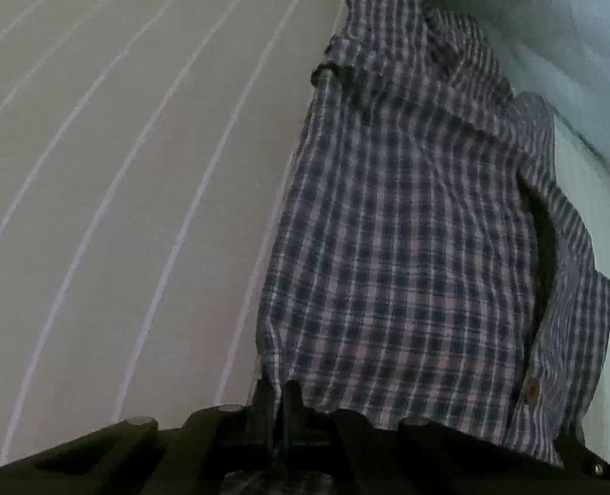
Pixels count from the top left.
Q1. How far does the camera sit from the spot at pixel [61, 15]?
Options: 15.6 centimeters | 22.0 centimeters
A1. 22.0 centimeters

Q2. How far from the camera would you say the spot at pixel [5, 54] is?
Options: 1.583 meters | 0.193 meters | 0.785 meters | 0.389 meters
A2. 0.193 meters

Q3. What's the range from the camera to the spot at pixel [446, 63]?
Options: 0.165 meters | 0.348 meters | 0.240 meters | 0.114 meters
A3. 0.348 meters

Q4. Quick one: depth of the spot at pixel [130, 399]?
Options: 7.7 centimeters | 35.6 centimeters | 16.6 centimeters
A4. 16.6 centimeters

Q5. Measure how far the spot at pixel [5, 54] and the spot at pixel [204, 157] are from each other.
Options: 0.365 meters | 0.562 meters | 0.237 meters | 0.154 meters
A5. 0.154 meters

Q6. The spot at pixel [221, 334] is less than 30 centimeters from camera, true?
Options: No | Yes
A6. Yes

